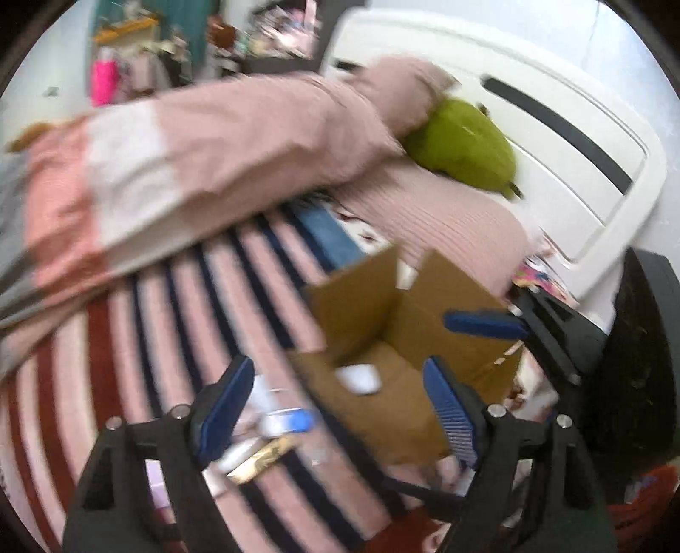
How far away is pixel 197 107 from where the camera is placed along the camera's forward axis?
0.357m

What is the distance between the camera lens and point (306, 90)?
0.403 meters

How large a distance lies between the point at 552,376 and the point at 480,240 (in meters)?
0.363

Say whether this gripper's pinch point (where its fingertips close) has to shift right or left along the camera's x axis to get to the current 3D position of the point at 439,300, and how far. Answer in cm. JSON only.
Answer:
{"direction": "right", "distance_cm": 11.3}

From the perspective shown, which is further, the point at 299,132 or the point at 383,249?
the point at 299,132

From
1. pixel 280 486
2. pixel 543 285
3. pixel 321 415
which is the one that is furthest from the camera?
pixel 543 285

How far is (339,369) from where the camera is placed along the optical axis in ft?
1.079

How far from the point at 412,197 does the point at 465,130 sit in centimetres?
24.6

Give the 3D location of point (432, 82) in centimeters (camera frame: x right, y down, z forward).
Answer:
(21.3, -46.6, 42.7)

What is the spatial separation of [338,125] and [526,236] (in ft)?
1.542

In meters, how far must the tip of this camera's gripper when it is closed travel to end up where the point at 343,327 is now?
0.132

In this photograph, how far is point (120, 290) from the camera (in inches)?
13.19

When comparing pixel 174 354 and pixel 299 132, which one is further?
pixel 299 132

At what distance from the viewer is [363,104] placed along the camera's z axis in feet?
1.349

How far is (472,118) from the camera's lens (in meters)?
0.485

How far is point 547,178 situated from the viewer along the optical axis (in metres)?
0.481

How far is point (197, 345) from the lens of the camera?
1.047 feet

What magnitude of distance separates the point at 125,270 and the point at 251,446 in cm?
34.0

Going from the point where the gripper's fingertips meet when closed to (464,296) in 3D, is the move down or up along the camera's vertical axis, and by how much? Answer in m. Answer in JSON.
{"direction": "up", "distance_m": 0.026}

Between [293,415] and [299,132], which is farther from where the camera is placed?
[299,132]

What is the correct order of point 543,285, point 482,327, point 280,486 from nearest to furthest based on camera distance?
point 482,327
point 280,486
point 543,285

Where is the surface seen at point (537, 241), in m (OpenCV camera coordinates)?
(0.496, -0.116, 0.507)

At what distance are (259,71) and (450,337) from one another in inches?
52.95

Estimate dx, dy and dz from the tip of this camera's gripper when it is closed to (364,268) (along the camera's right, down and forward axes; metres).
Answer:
(0.024, -0.053, 0.113)

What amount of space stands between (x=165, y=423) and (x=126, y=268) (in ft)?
1.321

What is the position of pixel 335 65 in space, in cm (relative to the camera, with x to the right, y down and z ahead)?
(-2.0, -110.0, 94.2)

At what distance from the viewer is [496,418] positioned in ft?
0.229
